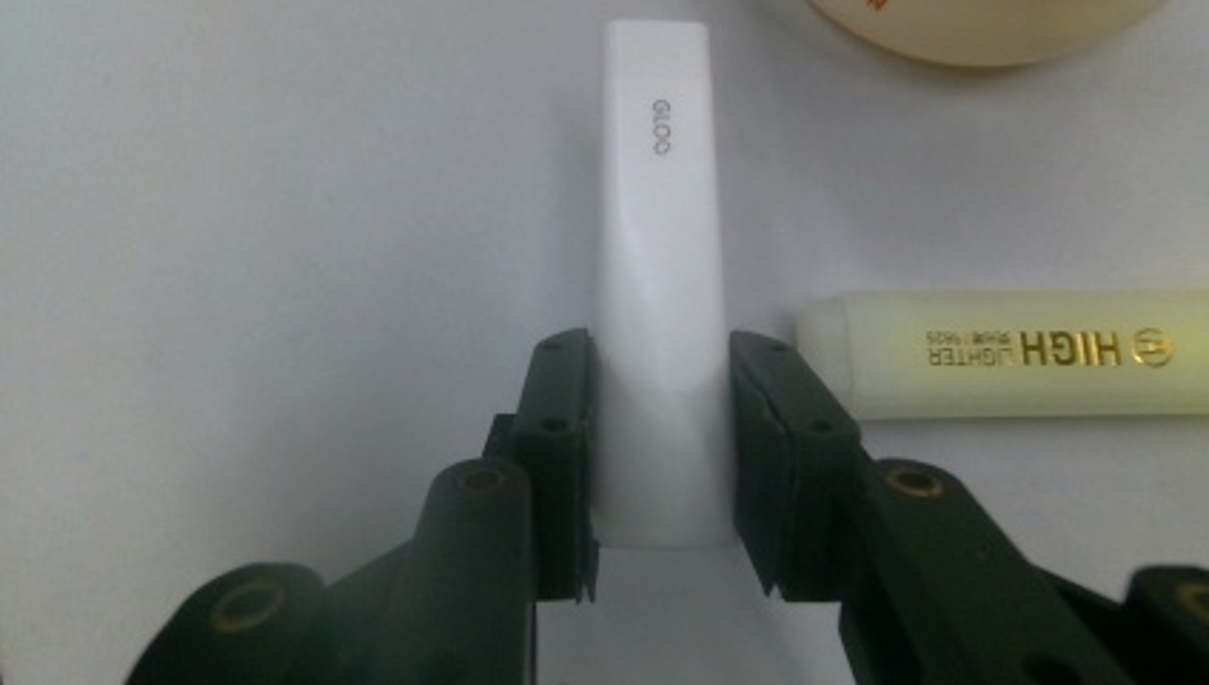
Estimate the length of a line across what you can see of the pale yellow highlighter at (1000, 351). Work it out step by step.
Physical size ≈ 2.4 cm
Edge pixels: (1000, 291), (1001, 414)
Apparent size = √((1001 − 1000)² + (414 − 291)²) = 123 px
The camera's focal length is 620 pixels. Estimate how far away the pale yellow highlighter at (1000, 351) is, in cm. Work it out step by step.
Distance = focal length × physical size / apparent size = 620 × 2.4 / 123 = 12.1 cm
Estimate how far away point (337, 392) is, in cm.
13.3
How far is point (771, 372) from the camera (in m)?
0.082
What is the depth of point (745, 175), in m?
0.139
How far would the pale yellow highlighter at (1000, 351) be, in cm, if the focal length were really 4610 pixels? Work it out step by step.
Distance = focal length × physical size / apparent size = 4610 × 2.4 / 123 = 90.0 cm
